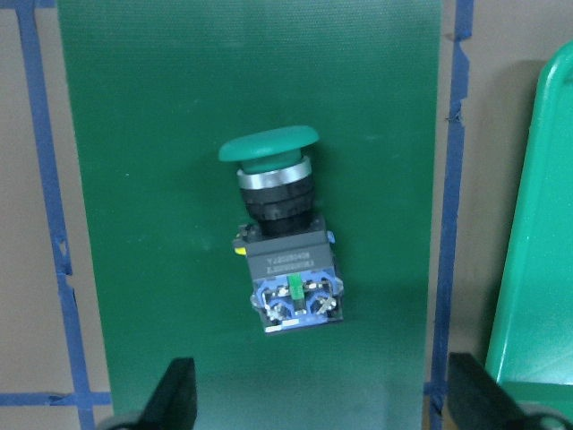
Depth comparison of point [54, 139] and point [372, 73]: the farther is point [54, 139].
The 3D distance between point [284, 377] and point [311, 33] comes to 154 millimeters.
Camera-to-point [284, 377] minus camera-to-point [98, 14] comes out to 40 millimeters.
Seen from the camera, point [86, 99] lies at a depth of 167 millimeters.
